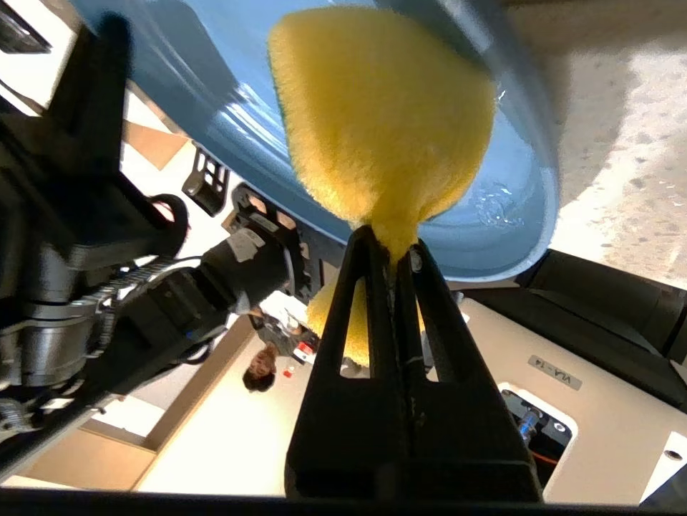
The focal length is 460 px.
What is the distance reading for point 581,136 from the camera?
13.5 cm

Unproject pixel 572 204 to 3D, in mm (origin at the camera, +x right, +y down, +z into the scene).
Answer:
(81, -19, 162)

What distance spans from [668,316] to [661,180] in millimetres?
349

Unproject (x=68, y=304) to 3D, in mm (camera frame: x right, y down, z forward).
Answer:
(-149, 25, 248)

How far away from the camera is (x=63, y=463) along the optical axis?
115.81 inches

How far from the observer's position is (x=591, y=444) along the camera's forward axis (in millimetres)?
310

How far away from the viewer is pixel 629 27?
0.337ft

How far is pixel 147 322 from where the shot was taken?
0.442 meters

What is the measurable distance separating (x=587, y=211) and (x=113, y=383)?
15.98 inches

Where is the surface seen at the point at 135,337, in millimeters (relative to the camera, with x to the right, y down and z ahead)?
(-198, 76, 437)

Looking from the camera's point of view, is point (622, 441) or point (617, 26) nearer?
point (617, 26)

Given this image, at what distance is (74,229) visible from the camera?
0.681 feet

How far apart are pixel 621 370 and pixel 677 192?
26.4cm

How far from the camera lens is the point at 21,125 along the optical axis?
21.7cm

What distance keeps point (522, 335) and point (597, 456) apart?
0.101 meters

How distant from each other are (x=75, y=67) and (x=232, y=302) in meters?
0.315

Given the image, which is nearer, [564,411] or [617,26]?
[617,26]

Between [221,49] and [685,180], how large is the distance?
0.204 m

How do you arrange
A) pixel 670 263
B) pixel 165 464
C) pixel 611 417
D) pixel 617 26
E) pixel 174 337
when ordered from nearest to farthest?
pixel 617 26 < pixel 670 263 < pixel 611 417 < pixel 174 337 < pixel 165 464

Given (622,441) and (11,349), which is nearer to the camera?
(11,349)

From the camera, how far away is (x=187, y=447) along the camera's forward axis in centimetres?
321.5

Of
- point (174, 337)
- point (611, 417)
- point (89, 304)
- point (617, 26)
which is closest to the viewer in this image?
point (617, 26)

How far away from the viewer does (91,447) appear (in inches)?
118.09
